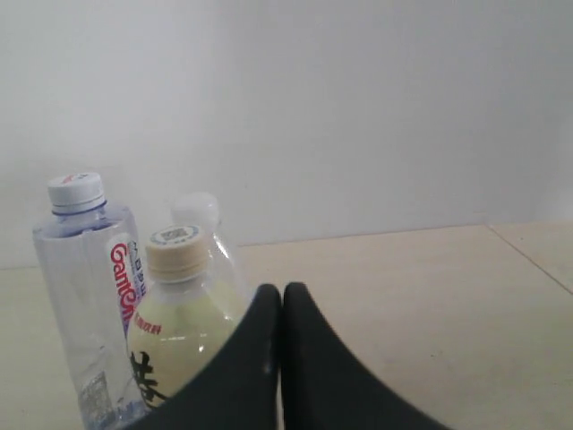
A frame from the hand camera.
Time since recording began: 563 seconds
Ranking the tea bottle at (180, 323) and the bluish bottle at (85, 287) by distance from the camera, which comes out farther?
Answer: The more distant is the bluish bottle.
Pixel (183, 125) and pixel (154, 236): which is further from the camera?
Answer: It would be pixel (183, 125).
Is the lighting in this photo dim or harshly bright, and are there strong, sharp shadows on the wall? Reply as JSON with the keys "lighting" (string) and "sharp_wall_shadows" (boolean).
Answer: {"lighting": "dim", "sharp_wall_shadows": false}
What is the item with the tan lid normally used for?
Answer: It is normally used to hold a drink.
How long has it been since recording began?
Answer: It has been 563 seconds since recording began.
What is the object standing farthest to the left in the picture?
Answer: It is a clear plastic bottle with a white cap.
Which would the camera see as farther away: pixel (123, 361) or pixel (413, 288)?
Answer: Pixel (413, 288) is further away.
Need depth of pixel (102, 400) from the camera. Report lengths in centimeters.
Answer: Depth: 33.5cm.
